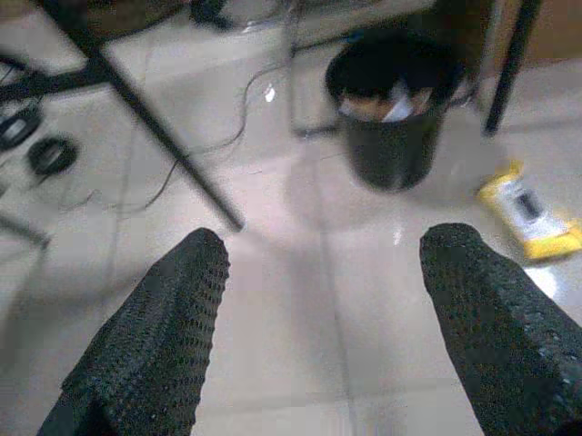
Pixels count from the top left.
**I'd like to know the distance between the spot at x=277, y=302 and the spot at x=277, y=164. Report lengths in cm.**
37.3 cm

**The spot at x=458, y=348 and the spot at x=188, y=303: distance? Report lengths in cm.**
5.8 cm

**Is the spot at x=277, y=302 less than 40 cm away from where the picture was taken?**
nope

**Tell me by how much the spot at x=514, y=70 is farther from the camera than the spot at x=458, y=348. Report lengths in cm.**
66.0 cm

